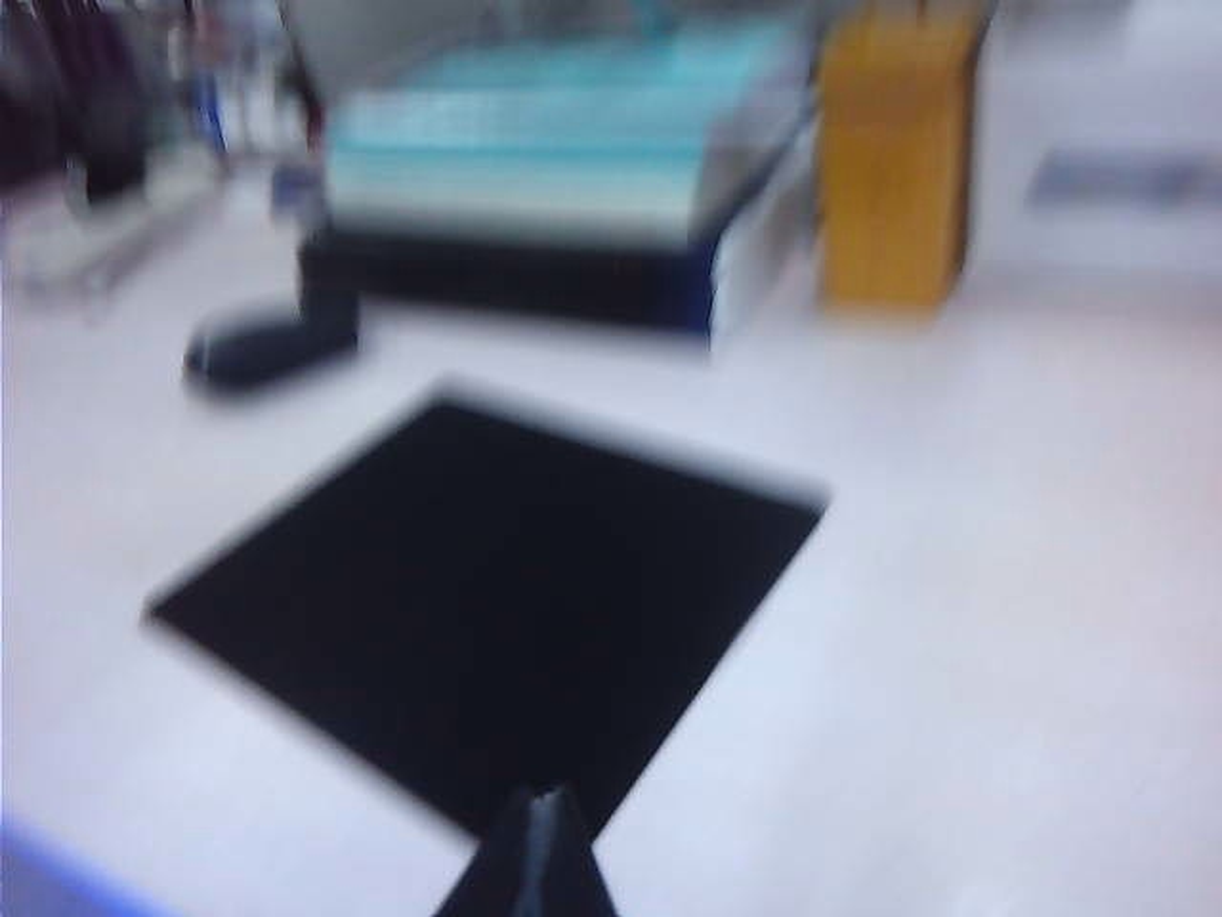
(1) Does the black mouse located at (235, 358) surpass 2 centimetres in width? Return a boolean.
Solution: true
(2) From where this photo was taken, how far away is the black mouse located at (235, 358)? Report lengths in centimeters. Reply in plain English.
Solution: From the viewpoint of this photo, the black mouse located at (235, 358) is 47.4 centimetres away.
